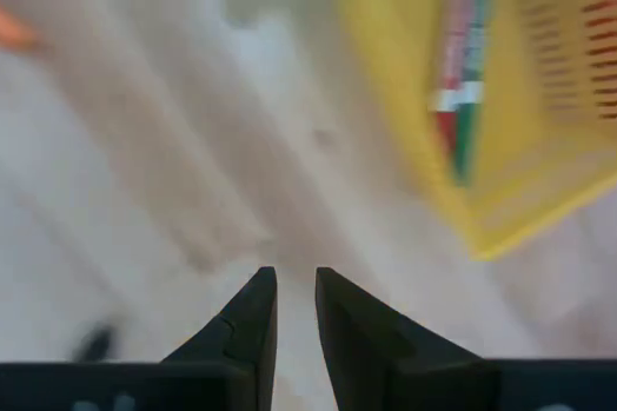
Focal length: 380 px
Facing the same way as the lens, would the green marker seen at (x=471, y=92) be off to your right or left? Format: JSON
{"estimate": "right"}
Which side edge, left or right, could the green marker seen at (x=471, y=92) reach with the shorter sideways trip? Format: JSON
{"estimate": "right"}
